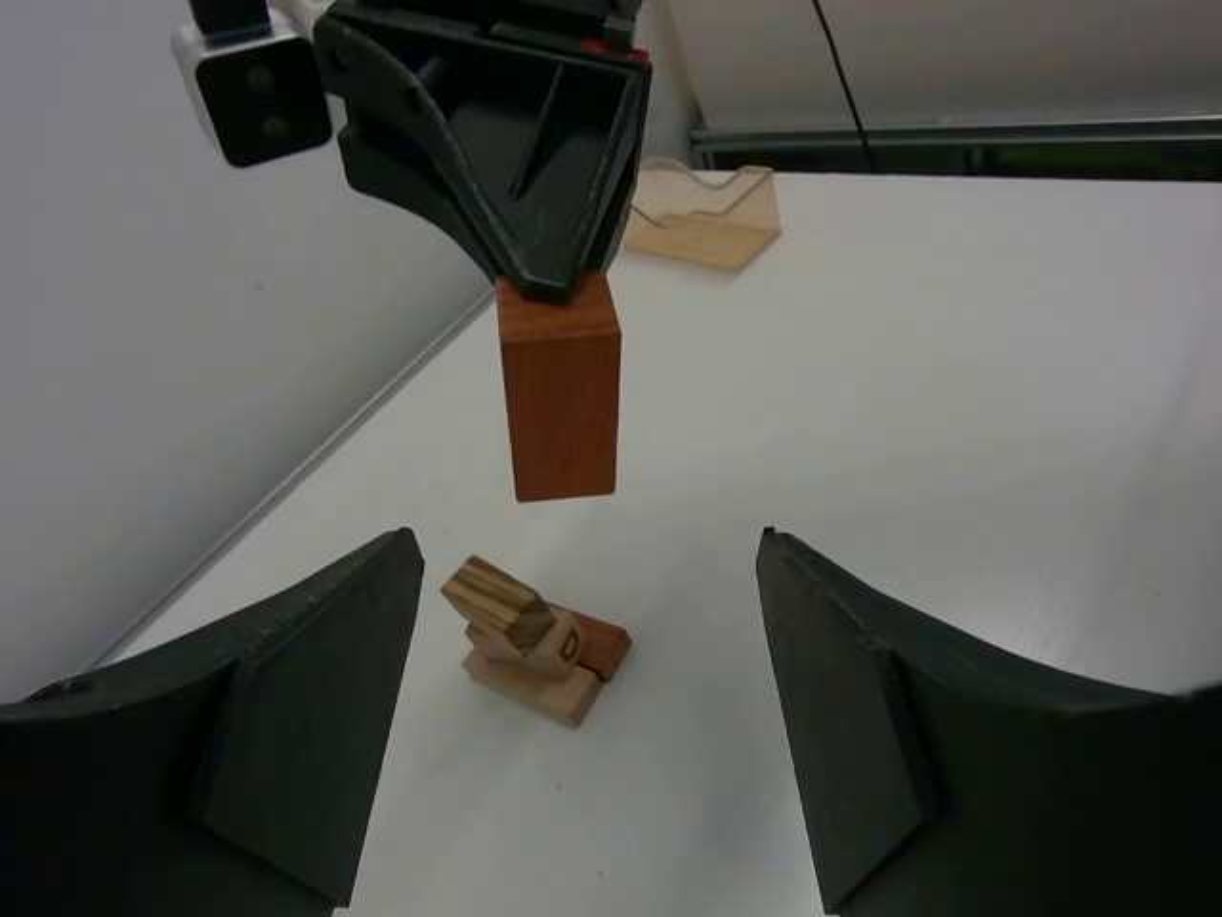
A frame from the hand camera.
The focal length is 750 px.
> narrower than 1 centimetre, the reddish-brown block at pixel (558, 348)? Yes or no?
No.
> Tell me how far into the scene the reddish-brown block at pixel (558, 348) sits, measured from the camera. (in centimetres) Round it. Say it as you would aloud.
Nineteen centimetres.
